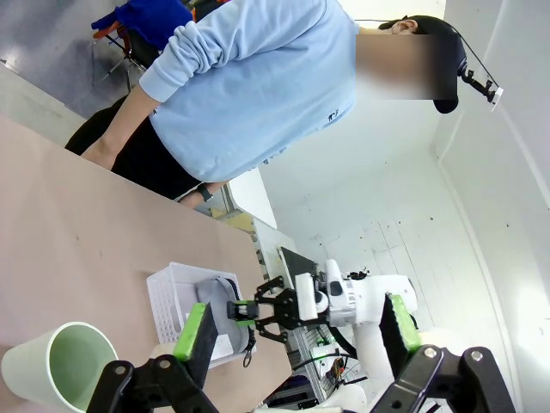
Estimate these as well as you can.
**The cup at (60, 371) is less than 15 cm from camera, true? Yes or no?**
no

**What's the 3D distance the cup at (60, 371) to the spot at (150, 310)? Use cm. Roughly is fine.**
28

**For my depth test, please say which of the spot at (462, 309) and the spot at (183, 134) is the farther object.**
spot at (462, 309)

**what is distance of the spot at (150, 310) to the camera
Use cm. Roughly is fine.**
55

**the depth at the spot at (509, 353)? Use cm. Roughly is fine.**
224

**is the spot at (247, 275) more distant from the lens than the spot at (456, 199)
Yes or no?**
no

